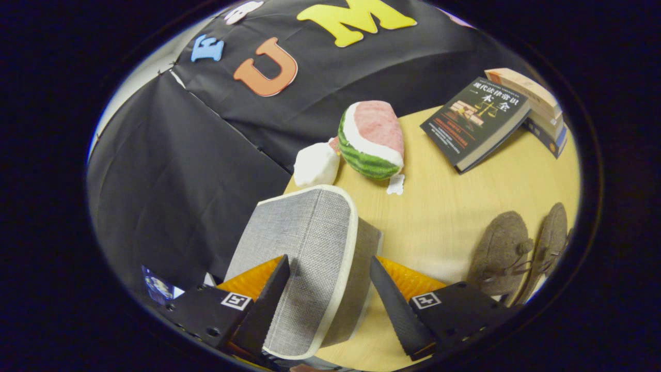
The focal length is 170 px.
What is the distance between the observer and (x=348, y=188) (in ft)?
1.491

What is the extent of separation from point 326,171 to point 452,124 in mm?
345

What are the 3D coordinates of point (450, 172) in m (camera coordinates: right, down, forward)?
(0.235, -0.038, 0.279)

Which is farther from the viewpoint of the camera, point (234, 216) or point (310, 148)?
point (234, 216)

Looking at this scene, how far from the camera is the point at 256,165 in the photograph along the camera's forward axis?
0.953 meters

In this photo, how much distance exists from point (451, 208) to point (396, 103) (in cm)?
52.2

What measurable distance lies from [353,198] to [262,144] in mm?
801

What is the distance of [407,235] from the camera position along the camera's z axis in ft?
0.865

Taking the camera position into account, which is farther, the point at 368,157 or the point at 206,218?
the point at 206,218

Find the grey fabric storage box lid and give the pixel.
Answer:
[305, 232]

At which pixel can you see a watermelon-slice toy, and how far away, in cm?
(374, 139), 31.5 cm

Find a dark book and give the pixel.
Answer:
[475, 121]

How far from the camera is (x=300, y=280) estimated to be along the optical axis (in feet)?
0.417

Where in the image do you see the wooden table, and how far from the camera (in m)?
[444, 206], 0.250 m

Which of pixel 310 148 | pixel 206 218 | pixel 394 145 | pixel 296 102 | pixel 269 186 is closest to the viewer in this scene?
pixel 394 145

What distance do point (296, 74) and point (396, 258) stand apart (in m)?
0.793

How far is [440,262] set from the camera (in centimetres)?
19.2

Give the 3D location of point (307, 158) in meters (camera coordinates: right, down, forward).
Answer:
(-0.080, -0.100, 0.459)

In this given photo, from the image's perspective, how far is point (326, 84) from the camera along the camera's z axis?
55.0cm

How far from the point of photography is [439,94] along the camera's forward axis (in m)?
0.428

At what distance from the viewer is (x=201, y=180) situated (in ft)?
2.385
